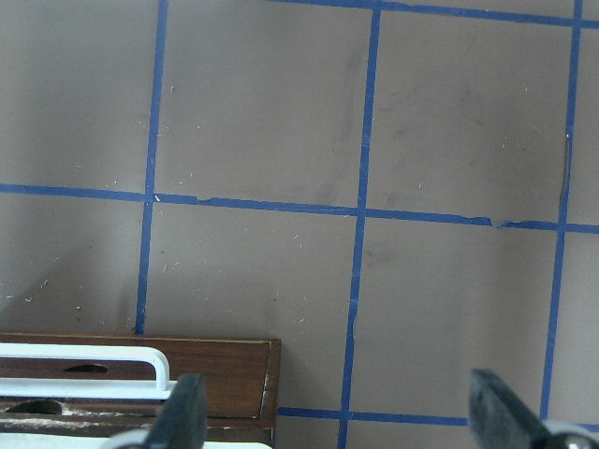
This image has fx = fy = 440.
Input: What is the lateral distance, with direction, from the gripper tips to the handle? No need to be exact. Use a full sentence.
Output: For the fingers to line up with the handle, the hand should shift 10 in to the left.
Input: What is the depth gap between the gripper fingertips and the handle, along the approach direction only? No need to be exact. Use a full sentence.
Output: Projected onto the approach axis, the distance from the fingertips to the handle comes to 8 in.
Input: in the cam frame, jaws up or down toward the handle
Use a full sentence.
Output: In the wrist camera frame, the gripper points at the handle by going down.
